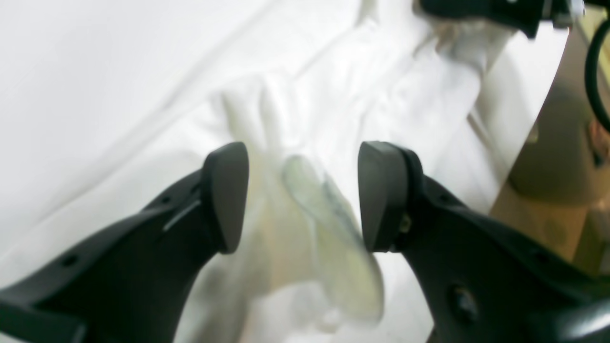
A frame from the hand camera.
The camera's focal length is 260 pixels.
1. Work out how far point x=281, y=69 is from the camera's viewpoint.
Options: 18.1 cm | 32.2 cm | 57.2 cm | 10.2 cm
18.1 cm
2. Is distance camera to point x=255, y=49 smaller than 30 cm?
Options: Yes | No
Yes
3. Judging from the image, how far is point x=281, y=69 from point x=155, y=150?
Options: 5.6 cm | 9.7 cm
9.7 cm
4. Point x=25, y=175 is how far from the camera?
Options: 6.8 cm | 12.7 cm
12.7 cm
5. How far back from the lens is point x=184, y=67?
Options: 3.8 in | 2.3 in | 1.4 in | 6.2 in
6.2 in
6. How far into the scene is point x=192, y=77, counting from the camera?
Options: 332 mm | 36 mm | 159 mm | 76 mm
159 mm
